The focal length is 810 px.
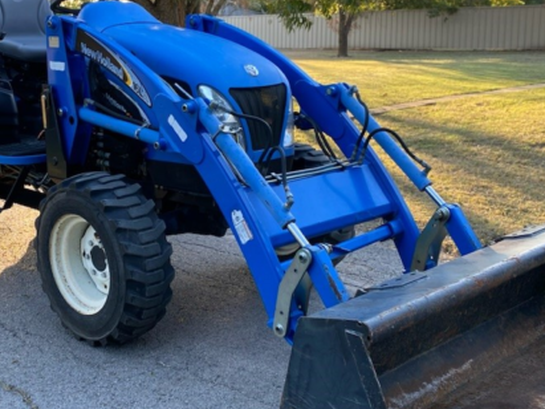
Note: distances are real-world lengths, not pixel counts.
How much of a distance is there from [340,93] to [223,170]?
120cm

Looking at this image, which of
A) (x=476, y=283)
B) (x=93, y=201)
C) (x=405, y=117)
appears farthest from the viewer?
(x=405, y=117)

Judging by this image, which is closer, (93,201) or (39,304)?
(93,201)

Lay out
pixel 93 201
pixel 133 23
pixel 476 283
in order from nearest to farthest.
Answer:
pixel 476 283 → pixel 93 201 → pixel 133 23

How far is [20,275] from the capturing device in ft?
16.4

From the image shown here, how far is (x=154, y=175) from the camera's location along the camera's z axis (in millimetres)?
4115

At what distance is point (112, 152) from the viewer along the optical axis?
4318 mm

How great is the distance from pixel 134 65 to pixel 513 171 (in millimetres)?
4983

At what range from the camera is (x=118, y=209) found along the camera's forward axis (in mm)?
3635

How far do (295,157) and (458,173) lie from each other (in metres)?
3.71

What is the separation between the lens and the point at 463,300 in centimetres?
307

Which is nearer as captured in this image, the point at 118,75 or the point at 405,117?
the point at 118,75

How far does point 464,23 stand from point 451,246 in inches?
1167

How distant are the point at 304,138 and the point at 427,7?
2582 cm

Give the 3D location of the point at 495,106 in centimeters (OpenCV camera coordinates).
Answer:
(343, -152, 1287)

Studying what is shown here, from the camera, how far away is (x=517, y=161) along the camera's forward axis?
27.5 ft

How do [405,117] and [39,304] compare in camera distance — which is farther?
[405,117]

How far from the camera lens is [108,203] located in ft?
11.9

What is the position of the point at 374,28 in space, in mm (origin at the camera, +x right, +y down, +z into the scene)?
(4449, -7727, 35917)

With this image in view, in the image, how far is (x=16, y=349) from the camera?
12.9 feet

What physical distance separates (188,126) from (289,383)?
1.30 meters

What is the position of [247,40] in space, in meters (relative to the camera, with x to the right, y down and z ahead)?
(-0.15, -0.96, 4.70)

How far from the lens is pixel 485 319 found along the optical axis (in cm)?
359
